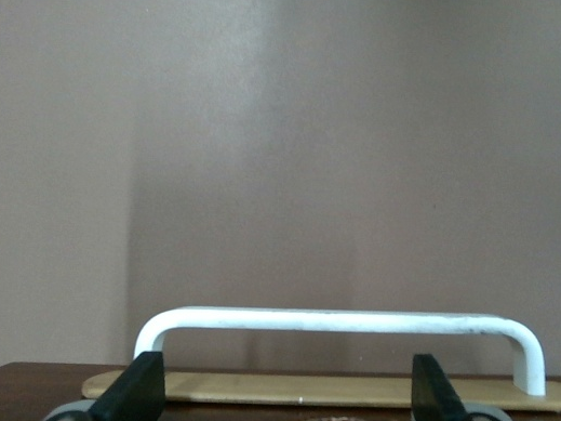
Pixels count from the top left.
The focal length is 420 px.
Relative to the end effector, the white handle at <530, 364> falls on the right.
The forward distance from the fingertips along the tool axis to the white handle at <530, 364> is 9 millimeters.
